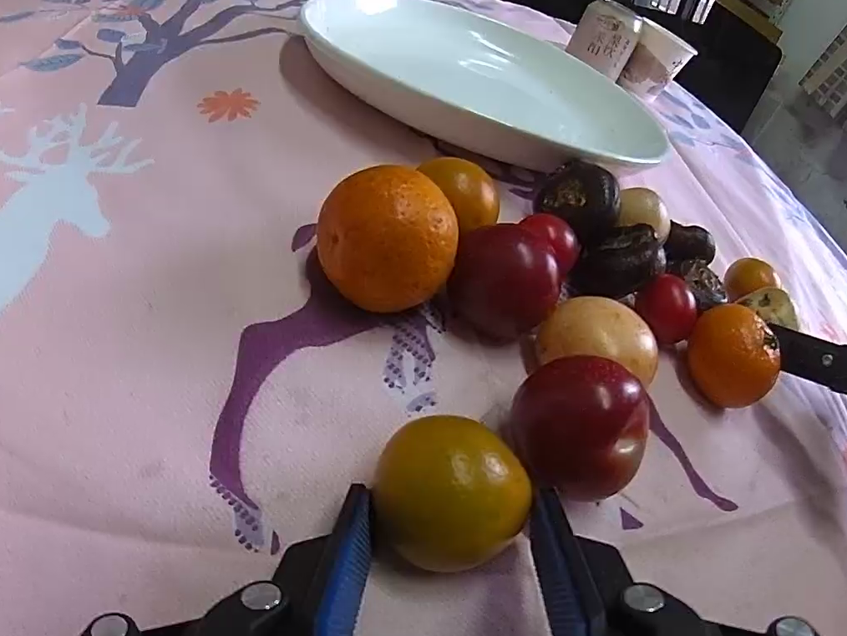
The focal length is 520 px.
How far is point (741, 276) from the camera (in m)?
0.26
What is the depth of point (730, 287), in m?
0.26
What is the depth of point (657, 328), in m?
0.21
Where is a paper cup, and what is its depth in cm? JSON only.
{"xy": [661, 53], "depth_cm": 43.9}
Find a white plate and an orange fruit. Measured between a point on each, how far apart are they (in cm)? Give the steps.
White plate: pixel (466, 78), depth ~ 31.7 cm
Orange fruit: pixel (387, 230), depth ~ 14.3 cm
Difference across the image ~ 16.8 cm
Depth difference = 31.7 - 14.3 = 17.4 cm
Straight-line distance = sqrt(difference across the image**2 + depth difference**2) = sqrt(16.8**2 + 17.4**2) = 24.2 cm
